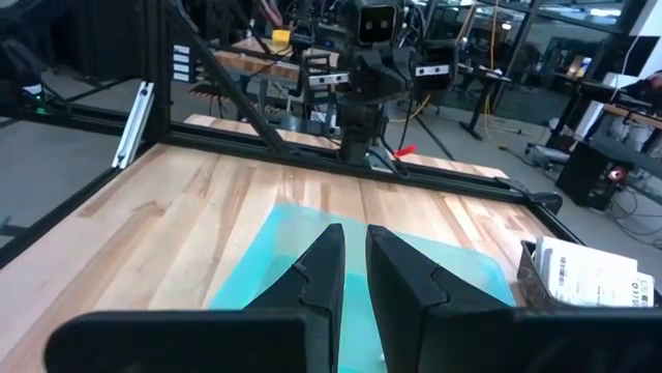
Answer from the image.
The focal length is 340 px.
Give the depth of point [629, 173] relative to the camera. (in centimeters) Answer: 283.5 centimeters
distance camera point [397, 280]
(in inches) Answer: 3.0 inches
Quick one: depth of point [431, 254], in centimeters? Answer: 37.2 centimeters
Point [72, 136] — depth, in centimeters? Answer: 58.5 centimeters
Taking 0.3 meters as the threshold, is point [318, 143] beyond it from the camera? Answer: yes
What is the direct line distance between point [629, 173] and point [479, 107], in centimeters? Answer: 164.9 centimeters
